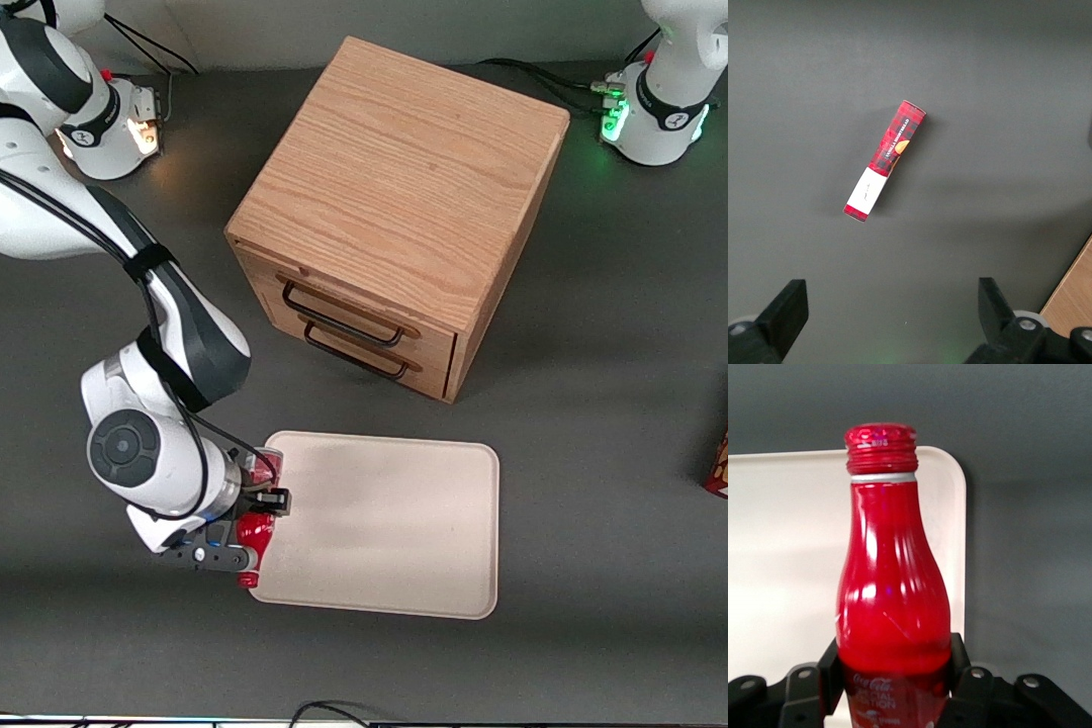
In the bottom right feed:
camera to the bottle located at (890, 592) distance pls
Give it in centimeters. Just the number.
11.0
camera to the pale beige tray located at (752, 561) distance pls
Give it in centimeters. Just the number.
27.9
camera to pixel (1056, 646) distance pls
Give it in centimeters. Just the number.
24.4
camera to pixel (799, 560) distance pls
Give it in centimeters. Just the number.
27.1
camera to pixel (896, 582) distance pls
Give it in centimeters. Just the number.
11.1
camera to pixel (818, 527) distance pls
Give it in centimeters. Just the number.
26.4
